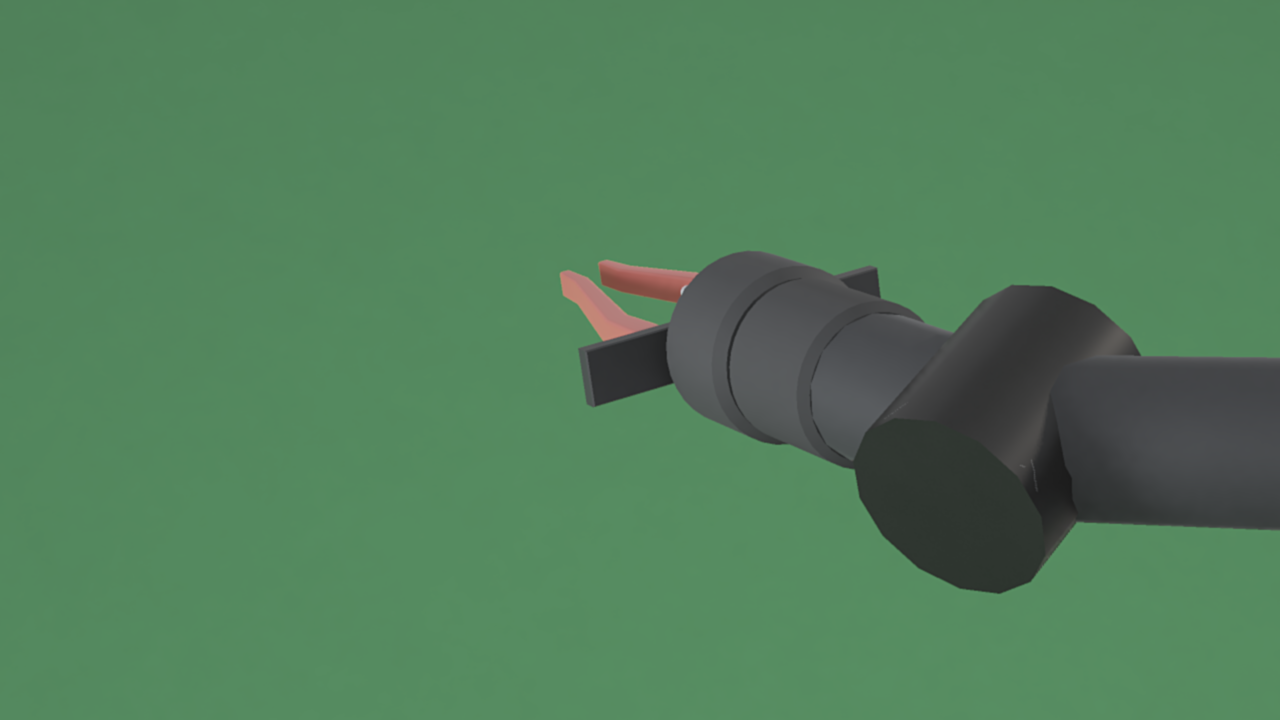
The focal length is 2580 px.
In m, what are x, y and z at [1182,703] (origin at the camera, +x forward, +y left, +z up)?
(2.491, -0.524, -0.332)

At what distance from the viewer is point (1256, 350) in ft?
9.35

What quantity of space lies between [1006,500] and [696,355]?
165 millimetres

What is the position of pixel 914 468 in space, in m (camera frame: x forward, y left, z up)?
(0.731, -0.078, -0.031)

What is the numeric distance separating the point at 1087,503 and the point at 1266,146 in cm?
248.1

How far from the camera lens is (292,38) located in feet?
10.74

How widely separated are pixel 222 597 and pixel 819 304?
6.104 feet

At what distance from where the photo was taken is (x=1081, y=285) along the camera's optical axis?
2.93 m

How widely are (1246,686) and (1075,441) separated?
6.137 feet

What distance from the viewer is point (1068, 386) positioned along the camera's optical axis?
726 mm

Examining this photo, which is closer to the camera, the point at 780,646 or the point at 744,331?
the point at 744,331

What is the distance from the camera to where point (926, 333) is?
77.9 cm

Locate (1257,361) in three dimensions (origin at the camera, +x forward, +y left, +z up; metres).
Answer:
(0.715, -0.171, 0.000)

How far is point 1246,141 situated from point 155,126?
1324 mm

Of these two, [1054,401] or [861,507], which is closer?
[1054,401]

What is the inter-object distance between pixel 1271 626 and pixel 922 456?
193.0cm

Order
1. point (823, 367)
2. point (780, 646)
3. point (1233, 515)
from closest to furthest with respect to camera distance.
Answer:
point (1233, 515), point (823, 367), point (780, 646)

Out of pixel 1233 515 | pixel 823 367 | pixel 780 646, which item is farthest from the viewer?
pixel 780 646

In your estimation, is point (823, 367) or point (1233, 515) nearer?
point (1233, 515)

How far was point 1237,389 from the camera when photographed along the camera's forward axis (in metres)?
0.70

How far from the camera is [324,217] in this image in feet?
9.91

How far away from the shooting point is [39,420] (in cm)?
278.1

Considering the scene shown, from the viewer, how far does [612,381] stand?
86.8 centimetres
